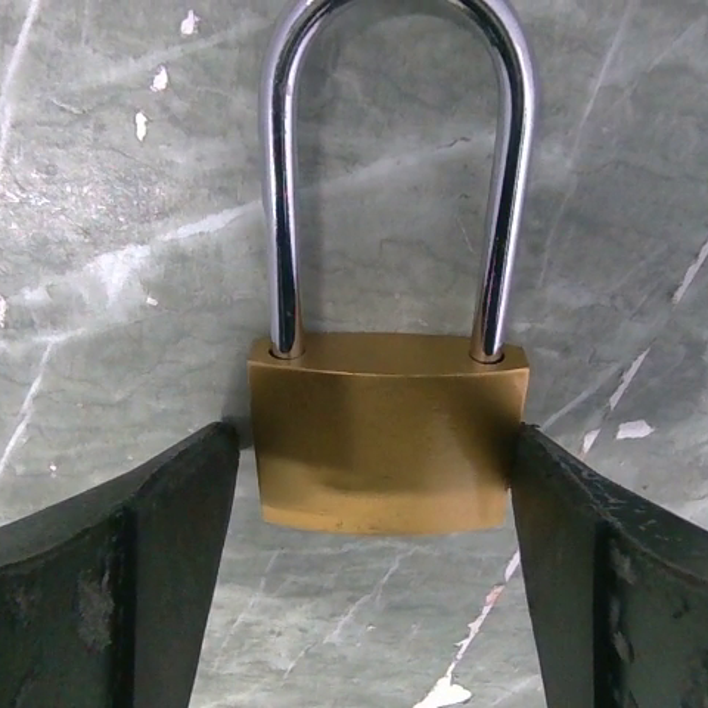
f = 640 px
The gap between the jaw tips and the brass padlock at (384, 409) is about 0.8 inches.
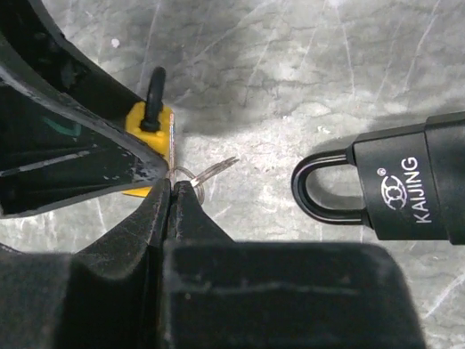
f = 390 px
The gap between the jaw tips and the black padlock at (418, 165) is about 4.2 inches.
